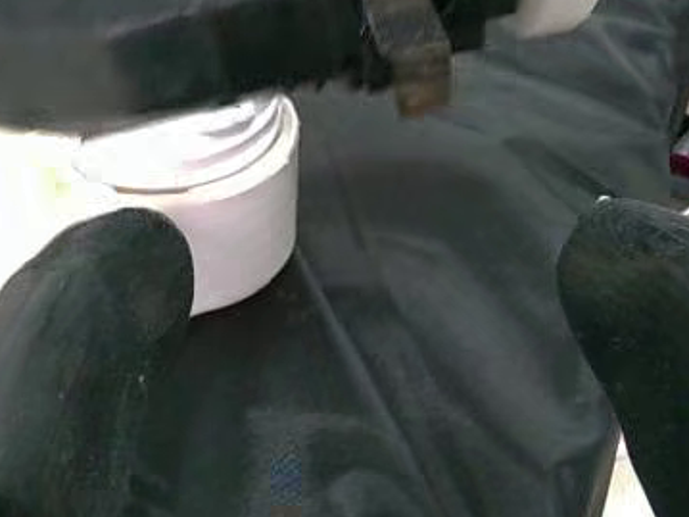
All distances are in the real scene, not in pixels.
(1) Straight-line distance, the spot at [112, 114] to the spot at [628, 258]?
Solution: Approximately 0.069 m.
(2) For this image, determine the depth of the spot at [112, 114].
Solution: Approximately 0.106 m.
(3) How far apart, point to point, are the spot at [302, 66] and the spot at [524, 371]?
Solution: Approximately 0.083 m.
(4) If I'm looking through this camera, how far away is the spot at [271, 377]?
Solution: Approximately 0.150 m.
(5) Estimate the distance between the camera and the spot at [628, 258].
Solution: Approximately 0.086 m.
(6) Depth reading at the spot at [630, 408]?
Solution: Approximately 0.086 m.
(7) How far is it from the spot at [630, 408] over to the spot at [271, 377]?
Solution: Approximately 0.078 m.
